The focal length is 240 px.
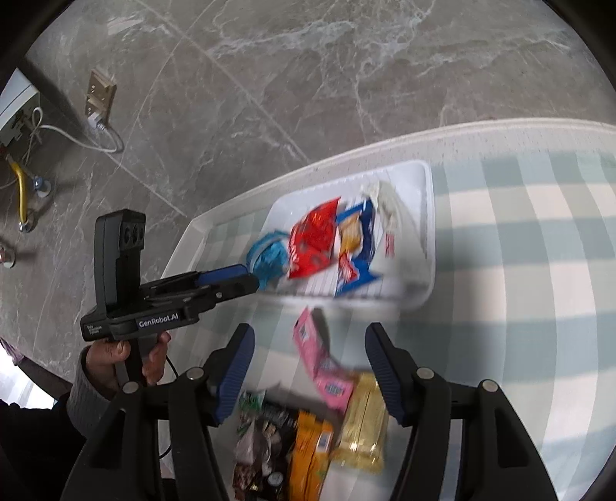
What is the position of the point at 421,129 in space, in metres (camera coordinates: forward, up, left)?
(0.241, 0.174, -0.144)

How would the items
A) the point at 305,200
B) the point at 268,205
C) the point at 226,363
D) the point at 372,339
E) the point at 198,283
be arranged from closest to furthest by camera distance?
the point at 226,363
the point at 372,339
the point at 198,283
the point at 305,200
the point at 268,205

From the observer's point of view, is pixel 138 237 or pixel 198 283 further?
pixel 198 283

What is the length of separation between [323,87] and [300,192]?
18.8 centimetres

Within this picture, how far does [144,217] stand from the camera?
21.4 centimetres

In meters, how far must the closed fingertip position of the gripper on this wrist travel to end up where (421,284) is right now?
0.114

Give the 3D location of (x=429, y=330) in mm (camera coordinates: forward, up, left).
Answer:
(190, -61, -110)

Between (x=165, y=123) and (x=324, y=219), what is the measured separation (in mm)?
360

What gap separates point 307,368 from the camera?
0.219 meters

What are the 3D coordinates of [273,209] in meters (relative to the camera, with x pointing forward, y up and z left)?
(0.415, 0.100, 0.065)

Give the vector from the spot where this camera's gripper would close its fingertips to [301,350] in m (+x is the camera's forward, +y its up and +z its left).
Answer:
(0.111, -0.055, 0.010)

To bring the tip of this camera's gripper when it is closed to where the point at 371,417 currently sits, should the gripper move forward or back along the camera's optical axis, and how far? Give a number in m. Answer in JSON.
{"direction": "forward", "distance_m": 0.032}

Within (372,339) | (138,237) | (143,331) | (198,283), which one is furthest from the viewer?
(198,283)

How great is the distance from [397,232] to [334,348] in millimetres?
136

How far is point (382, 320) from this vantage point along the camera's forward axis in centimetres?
22.5

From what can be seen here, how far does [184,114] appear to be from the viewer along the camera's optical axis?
0.989 ft

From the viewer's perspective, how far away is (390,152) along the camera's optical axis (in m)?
0.276

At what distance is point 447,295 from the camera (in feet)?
0.640

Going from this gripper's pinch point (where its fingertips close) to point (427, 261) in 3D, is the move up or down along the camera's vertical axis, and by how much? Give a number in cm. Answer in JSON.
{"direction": "up", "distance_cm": 3.9}

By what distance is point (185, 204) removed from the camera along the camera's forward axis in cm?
57.9

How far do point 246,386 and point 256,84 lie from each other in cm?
40.9

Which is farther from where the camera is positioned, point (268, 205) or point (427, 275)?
point (268, 205)

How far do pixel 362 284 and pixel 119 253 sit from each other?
22.2cm

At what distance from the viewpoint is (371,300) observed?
0.698ft

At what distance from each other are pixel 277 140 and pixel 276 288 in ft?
0.752

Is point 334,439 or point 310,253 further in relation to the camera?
point 310,253

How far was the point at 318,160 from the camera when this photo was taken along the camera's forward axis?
0.348 metres
